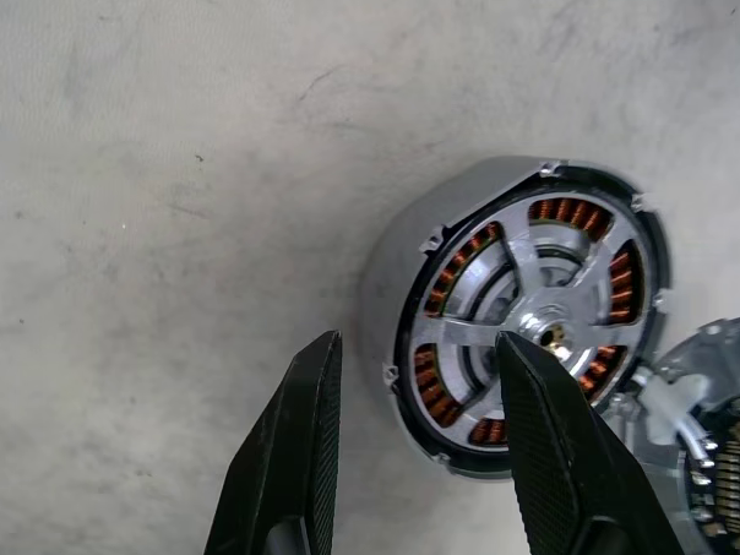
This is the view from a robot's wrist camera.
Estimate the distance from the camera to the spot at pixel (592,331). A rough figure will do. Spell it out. thirteen centimetres
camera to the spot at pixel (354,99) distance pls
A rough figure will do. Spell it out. thirteen centimetres
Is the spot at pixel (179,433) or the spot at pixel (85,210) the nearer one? the spot at pixel (85,210)
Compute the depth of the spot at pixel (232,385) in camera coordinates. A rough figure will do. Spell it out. thirteen centimetres
